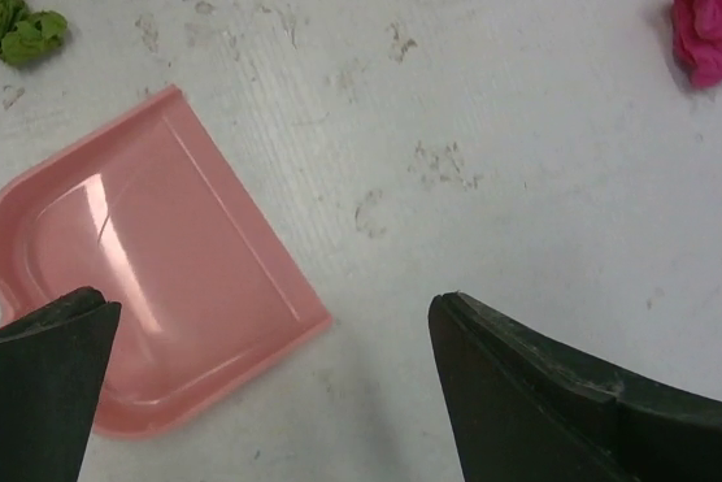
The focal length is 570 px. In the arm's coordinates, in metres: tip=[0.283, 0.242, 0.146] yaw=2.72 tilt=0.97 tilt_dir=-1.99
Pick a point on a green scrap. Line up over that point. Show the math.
Green scrap: at (22, 35)
Where the gripper would land: (271, 298)
Error right in the picture: about -0.124 m
Error up in the picture: about 0.130 m
Picture right, in the arm's axes = (cos(yaw), sin(yaw)) = (cos(2.72), sin(2.72)) = (-0.912, 0.409)
Picture up, in the arm's axes = (-sin(yaw), cos(yaw)) = (-0.409, -0.912)
Move = error right * picture right + error up * picture up = -0.124 * (-0.912, 0.409) + 0.130 * (-0.409, -0.912) = (0.060, -0.169) m
Goal = tip + move = (0.283, 0.242) + (0.060, -0.169) = (0.343, 0.073) m
Length of the move = sqrt(0.060^2 + (-0.169)^2) = 0.179 m
Already lined up (within 0.02 m)? 0.179 >= 0.02, so no
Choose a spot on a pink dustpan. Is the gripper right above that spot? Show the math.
Pink dustpan: at (129, 217)
Where the gripper would land: (271, 298)
Error right in the picture: about -0.073 m
Error up in the picture: about 0.042 m
Picture right, in the arm's axes = (cos(yaw), sin(yaw)) = (cos(2.72), sin(2.72)) = (-0.912, 0.409)
Picture up, in the arm's axes = (-sin(yaw), cos(yaw)) = (-0.409, -0.912)
Move = error right * picture right + error up * picture up = -0.073 * (-0.912, 0.409) + 0.042 * (-0.409, -0.912) = (0.049, -0.068) m
Goal = tip + move = (0.283, 0.242) + (0.049, -0.068) = (0.332, 0.174) m
Length of the move = sqrt(0.049^2 + (-0.068)^2) = 0.084 m
Lined up (within 0.02 m)? 0.084 >= 0.02, so no
